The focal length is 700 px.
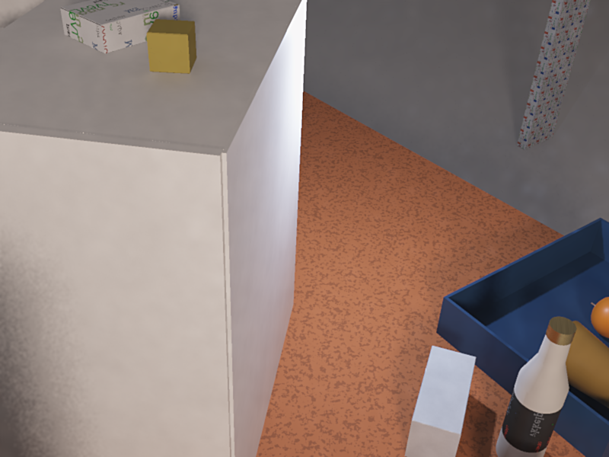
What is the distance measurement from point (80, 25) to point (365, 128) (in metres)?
1.065

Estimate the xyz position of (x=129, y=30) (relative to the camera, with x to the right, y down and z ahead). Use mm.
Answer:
(-171, -192, 680)

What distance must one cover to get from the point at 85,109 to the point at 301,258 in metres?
0.717

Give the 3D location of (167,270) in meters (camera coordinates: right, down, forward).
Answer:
(-0.116, 0.036, 0.593)

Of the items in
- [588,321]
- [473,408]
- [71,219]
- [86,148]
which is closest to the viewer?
[86,148]

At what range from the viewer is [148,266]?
59.3 centimetres

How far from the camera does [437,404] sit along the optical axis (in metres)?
0.899

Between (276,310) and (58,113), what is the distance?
457mm

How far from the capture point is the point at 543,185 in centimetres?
266.8

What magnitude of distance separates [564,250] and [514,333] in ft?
0.703

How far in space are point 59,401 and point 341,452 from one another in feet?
1.249

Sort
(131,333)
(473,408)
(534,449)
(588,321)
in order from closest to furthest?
1. (131,333)
2. (534,449)
3. (473,408)
4. (588,321)

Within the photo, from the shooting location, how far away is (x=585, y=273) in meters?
1.248

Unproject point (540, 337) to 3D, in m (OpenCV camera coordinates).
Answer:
(0.374, 0.172, 1.109)

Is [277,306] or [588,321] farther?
[588,321]

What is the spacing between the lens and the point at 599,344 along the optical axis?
986 millimetres

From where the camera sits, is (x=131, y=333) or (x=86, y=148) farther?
(x=131, y=333)

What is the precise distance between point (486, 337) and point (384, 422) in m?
0.197

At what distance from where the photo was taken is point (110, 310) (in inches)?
24.82

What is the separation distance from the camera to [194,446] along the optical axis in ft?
2.385

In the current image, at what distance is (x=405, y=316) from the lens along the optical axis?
3.740 feet

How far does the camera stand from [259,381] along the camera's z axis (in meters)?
0.861
